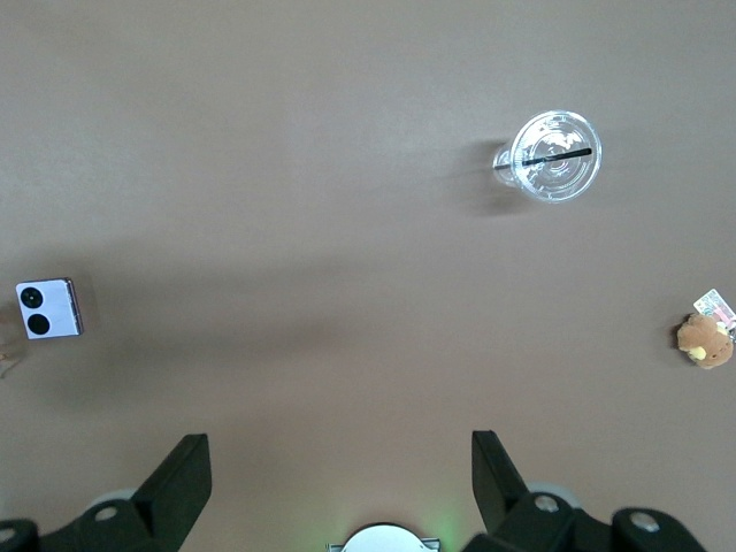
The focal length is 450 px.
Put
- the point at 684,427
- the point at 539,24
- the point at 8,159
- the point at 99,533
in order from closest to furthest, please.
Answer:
the point at 99,533 → the point at 539,24 → the point at 8,159 → the point at 684,427

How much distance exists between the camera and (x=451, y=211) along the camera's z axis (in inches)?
24.49

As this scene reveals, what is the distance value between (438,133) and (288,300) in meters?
0.315

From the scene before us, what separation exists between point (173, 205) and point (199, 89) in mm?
162

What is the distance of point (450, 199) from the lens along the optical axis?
61.9 cm

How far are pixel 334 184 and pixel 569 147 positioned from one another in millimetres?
301

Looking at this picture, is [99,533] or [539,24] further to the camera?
[539,24]

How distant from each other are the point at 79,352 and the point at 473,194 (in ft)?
2.057

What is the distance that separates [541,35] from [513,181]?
0.189 m

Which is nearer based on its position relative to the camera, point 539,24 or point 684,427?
point 539,24

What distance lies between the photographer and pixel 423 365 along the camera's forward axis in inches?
26.22

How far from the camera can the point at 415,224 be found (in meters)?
0.626

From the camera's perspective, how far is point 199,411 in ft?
2.245

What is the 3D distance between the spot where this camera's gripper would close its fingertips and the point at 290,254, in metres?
0.492

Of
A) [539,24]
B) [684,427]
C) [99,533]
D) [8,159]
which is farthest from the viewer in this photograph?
[684,427]

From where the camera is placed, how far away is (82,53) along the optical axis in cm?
58.6

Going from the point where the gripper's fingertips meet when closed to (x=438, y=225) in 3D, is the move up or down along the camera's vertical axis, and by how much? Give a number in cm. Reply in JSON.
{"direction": "up", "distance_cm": 13.3}

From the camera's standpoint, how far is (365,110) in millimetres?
597

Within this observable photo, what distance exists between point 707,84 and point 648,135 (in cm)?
9.5

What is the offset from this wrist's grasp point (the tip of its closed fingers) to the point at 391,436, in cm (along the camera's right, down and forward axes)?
(4.3, 18.6, 52.5)

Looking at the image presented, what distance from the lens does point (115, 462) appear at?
70.2 cm

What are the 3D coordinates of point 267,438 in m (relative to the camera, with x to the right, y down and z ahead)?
(-0.161, 0.251, 0.692)

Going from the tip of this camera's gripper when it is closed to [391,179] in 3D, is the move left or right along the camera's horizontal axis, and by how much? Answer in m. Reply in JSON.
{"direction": "right", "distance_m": 0.039}

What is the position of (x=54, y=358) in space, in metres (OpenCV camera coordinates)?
(-0.480, 0.122, 0.669)

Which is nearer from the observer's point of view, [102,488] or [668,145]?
[668,145]

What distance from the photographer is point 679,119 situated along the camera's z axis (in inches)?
23.37

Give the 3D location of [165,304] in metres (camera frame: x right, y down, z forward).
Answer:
(-0.302, 0.039, 0.651)
